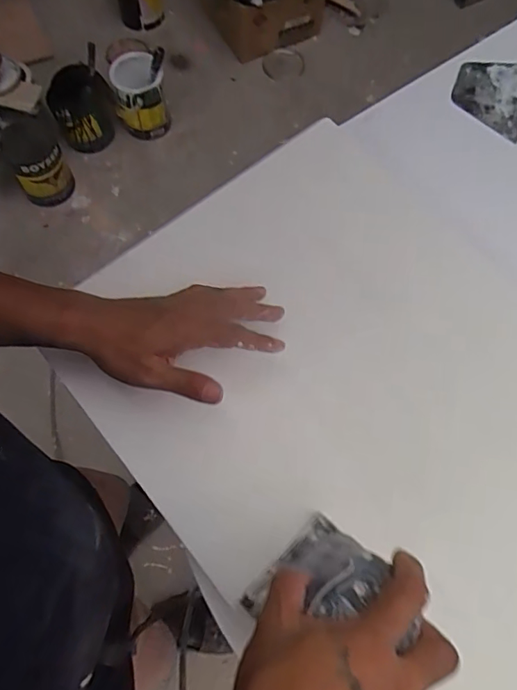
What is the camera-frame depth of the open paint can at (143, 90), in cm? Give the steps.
Edges: (132, 51), (146, 139)
Actual size across the line of sight ≈ 28.1 cm
Size in pixels = √((146 - 132)² + (139 - 51)²) = 89 px
Focal length ≈ 500 px
Distance = focal length × actual size / size in pixels = 500 × 28.1 / 89 = 157.9 cm
